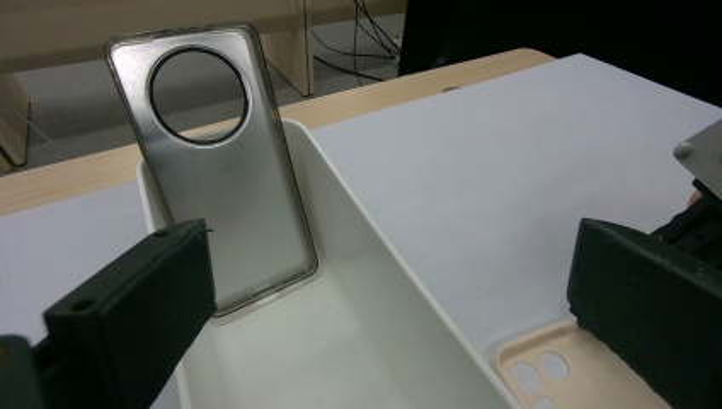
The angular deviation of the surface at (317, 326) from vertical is 88°.
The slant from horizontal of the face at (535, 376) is 1°.
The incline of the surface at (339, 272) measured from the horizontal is 87°.
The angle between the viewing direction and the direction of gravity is 47°.
